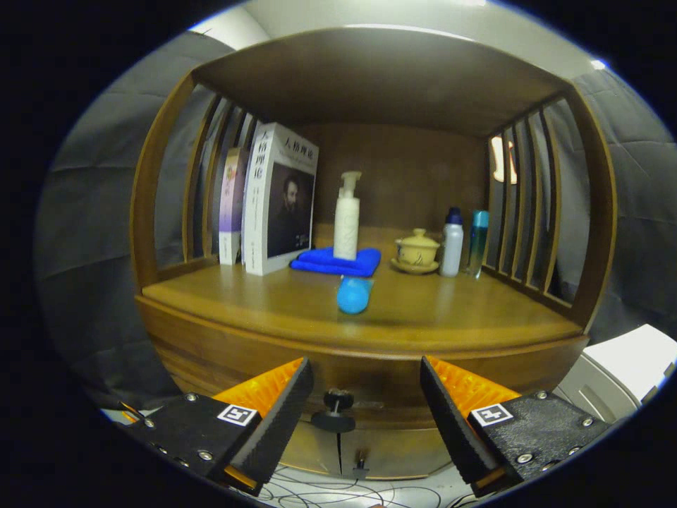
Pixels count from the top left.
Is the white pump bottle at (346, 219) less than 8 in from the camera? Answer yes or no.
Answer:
No
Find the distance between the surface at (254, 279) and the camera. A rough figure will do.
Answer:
12 in
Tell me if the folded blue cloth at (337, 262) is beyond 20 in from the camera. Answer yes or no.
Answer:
No
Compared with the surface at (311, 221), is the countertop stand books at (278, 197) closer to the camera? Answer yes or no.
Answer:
Yes
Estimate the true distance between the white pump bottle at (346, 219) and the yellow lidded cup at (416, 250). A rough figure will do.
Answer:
5 in
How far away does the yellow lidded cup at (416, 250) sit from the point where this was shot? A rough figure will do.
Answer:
14 in
